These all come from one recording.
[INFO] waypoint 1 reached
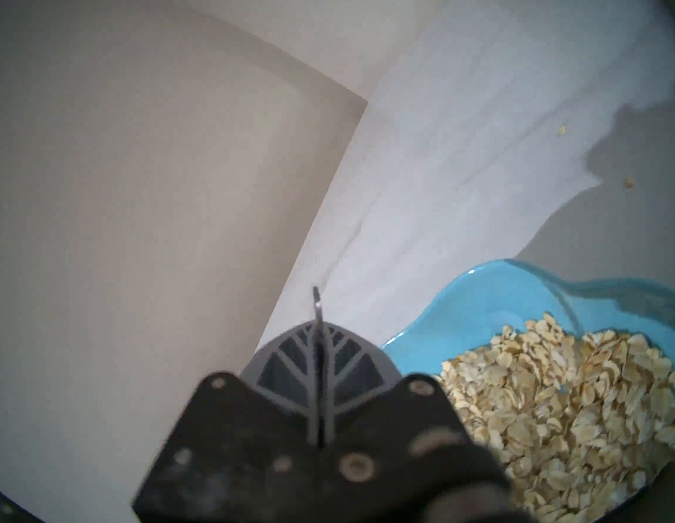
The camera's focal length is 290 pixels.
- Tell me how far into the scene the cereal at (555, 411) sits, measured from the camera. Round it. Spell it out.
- four inches
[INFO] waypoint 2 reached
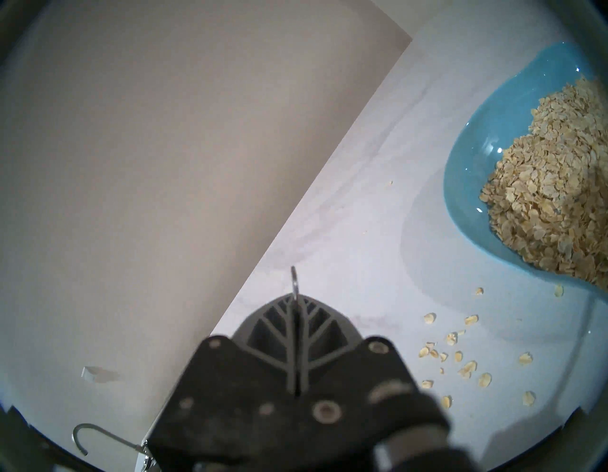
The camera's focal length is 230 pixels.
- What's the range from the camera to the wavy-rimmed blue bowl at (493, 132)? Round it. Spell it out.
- seven inches
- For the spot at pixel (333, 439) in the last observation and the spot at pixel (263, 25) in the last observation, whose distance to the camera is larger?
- the spot at pixel (263, 25) in the last observation
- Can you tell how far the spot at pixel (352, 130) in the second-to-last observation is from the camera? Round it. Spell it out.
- forty inches
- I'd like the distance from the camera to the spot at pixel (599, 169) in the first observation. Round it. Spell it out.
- six inches
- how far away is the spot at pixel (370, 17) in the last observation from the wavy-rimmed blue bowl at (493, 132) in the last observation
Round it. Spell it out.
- forty-one inches
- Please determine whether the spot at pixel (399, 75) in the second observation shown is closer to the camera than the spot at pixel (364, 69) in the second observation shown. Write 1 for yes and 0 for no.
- 1
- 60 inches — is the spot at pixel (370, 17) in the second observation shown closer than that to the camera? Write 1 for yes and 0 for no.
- 1
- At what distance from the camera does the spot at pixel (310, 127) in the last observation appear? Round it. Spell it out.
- thirty-five inches
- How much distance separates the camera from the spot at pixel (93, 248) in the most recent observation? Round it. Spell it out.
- thirty-one inches
